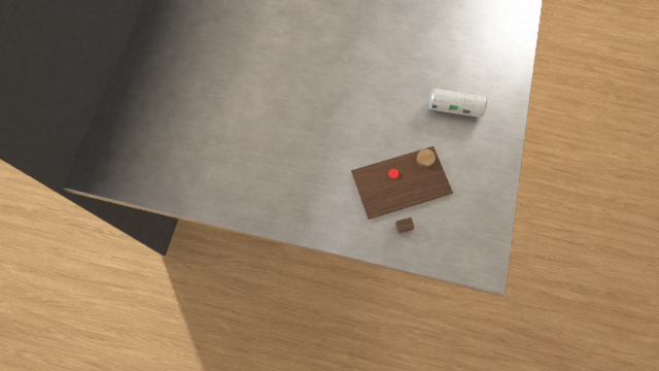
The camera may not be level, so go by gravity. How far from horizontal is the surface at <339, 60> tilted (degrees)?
0 degrees
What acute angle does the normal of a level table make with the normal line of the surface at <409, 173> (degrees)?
0 degrees
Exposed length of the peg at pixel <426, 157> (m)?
0.014 m
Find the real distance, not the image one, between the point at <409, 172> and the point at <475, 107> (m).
0.229 m
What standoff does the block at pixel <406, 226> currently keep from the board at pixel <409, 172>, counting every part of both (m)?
0.028 m
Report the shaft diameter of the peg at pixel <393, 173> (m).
0.023 m
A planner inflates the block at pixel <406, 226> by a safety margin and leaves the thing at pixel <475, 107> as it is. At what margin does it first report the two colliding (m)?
0.287 m
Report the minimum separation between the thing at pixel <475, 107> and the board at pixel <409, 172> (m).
0.093 m
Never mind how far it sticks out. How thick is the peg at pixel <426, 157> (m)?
0.042 m
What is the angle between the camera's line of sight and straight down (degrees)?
19 degrees
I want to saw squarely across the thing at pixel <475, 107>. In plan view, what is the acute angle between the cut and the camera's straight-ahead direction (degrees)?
10 degrees
